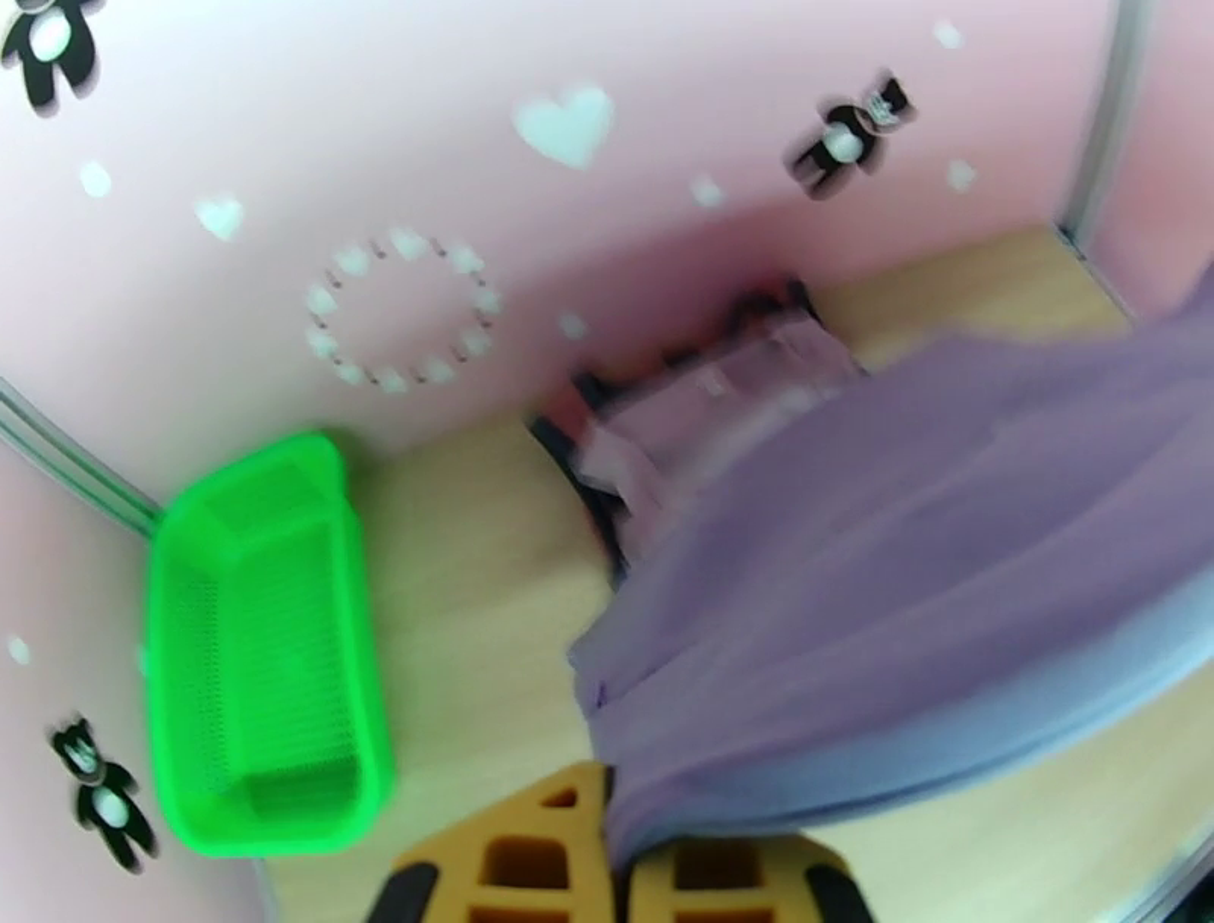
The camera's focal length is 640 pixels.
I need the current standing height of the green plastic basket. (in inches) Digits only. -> 3.8
